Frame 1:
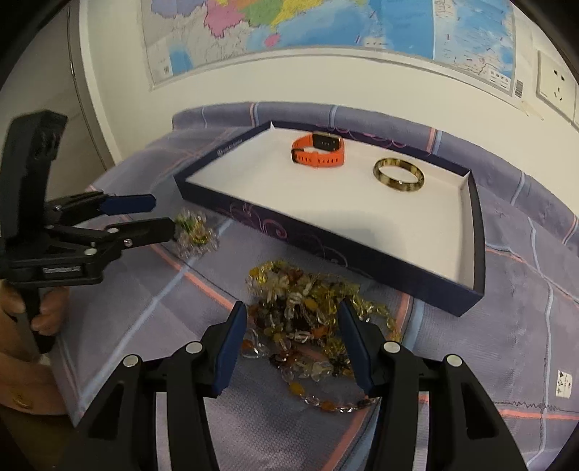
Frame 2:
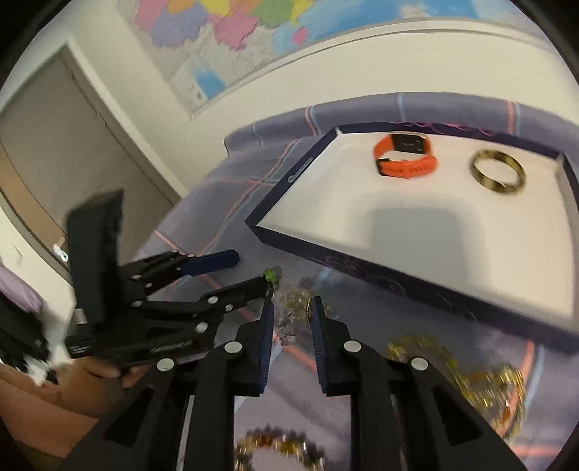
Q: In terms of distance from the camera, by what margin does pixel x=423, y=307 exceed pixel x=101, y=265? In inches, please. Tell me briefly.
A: 0.9 in more distance.
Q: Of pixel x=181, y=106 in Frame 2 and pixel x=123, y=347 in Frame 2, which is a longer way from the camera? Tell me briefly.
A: That would be pixel x=181, y=106 in Frame 2.
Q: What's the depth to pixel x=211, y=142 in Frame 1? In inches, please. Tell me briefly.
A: 13.4 in.
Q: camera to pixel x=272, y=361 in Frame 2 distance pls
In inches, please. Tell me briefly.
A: 5.6 in from the camera.
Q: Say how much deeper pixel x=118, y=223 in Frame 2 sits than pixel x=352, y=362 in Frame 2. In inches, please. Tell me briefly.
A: 2.7 in behind.
